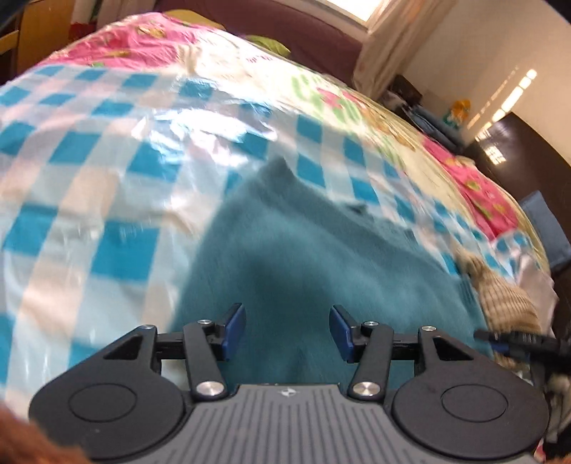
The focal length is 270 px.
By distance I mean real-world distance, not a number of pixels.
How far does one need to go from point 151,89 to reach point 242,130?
184mm

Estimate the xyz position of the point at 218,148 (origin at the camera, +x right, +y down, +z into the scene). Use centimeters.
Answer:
(-8.7, -12.6, 32.2)

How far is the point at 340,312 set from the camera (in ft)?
0.416

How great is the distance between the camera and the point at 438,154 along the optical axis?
1061 mm

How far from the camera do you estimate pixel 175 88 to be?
1.225 feet

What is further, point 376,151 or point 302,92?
point 302,92

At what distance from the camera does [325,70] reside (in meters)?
1.674

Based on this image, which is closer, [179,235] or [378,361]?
[378,361]

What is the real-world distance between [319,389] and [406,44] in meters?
2.277

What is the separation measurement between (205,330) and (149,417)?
54mm

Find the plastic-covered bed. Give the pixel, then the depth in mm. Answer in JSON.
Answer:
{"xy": [107, 171], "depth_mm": 224}

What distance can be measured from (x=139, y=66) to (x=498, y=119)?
6.389 feet

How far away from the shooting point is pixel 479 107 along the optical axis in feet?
4.381

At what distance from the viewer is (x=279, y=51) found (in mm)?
1294

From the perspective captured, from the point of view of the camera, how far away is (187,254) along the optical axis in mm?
224

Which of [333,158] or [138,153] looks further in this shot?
[333,158]

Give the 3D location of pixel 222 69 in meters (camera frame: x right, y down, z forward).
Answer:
(-0.155, -0.430, 0.535)

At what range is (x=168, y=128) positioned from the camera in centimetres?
29.9
